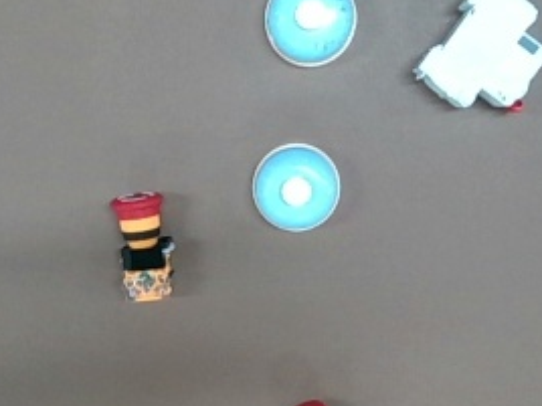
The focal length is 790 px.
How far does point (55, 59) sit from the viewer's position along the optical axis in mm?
584

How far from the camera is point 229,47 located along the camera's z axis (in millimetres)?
580

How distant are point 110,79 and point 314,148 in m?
0.16

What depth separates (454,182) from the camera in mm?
582

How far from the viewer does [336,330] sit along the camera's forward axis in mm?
597

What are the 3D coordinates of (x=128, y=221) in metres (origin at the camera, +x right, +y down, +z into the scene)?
(-0.103, 0.014, 0.563)

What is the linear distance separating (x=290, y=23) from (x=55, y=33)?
0.17 m

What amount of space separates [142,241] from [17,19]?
0.19 meters

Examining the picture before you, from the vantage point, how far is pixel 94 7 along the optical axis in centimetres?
58.0

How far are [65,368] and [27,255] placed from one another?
0.10m

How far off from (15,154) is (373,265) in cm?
28.2

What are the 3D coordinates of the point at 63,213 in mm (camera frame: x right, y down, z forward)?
(-158, 8, 596)

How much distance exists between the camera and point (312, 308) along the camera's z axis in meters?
0.60

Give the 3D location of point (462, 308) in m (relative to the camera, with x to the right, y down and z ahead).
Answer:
(0.144, 0.080, 0.591)

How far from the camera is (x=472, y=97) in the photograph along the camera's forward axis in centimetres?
54.1

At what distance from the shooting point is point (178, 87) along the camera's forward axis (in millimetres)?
584

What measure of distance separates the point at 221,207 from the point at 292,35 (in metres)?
0.13

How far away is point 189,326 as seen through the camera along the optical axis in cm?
60.1
